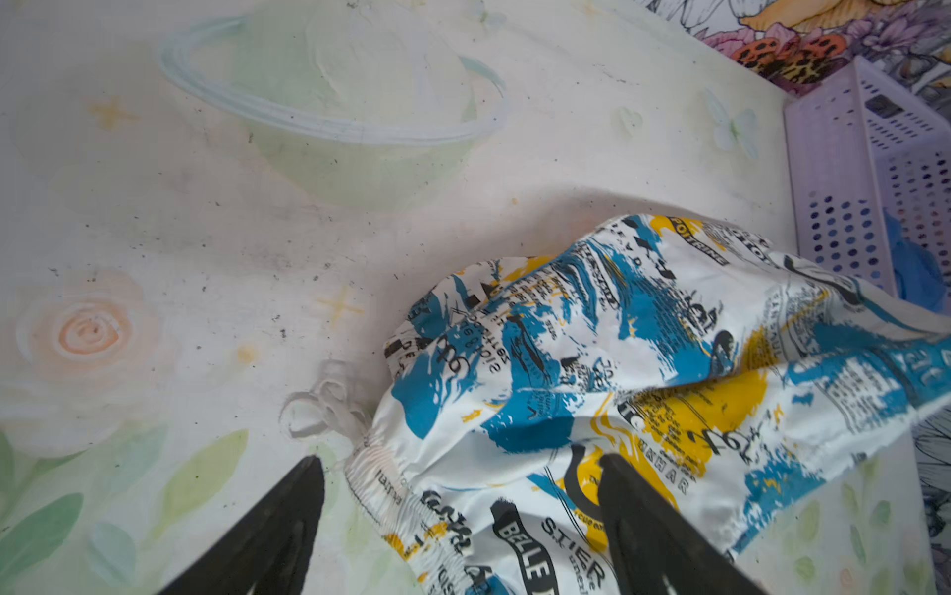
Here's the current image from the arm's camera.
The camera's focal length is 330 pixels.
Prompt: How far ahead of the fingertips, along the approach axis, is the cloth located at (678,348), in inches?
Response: 4.9

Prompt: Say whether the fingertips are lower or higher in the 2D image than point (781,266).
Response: Lower

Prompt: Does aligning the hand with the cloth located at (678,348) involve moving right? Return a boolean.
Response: True

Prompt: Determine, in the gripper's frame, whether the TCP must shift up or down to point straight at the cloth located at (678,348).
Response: down

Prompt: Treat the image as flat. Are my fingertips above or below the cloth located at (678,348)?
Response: Below

